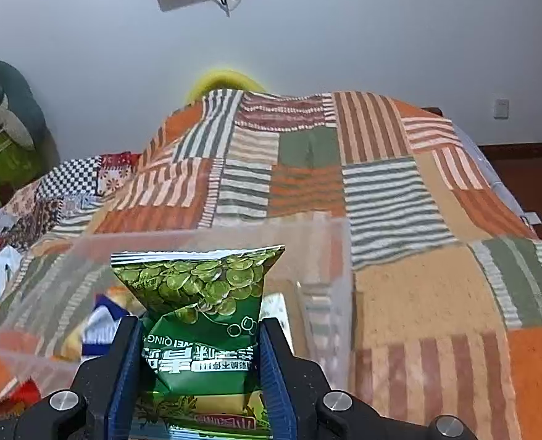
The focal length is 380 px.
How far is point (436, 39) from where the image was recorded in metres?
1.37

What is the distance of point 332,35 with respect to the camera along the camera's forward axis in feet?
4.60

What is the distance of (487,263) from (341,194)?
29.3cm

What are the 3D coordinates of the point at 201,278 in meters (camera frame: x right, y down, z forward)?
(-0.021, 0.018, 0.116)

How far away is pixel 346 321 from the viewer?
0.961 ft

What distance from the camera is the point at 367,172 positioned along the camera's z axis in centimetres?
59.3

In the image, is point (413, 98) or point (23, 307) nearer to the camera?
point (23, 307)

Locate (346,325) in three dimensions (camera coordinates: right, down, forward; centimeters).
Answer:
(6.1, 8.1, 28.8)

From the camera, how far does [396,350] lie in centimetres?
24.9

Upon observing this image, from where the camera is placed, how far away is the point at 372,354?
25.3 centimetres

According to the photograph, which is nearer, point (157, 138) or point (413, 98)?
point (157, 138)

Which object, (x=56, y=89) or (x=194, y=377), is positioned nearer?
(x=194, y=377)

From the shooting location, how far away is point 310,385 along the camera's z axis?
0.276 ft

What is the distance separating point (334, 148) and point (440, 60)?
1.13m

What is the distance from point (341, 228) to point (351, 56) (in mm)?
1209

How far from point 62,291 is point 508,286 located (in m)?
0.44

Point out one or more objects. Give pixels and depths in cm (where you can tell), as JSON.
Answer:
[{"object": "green pea snack bag", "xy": [202, 316], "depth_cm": 11.2}, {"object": "clear plastic bin", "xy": [325, 297]}, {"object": "patchwork bedspread", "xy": [393, 199], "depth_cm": 51.9}]

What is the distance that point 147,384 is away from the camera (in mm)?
102
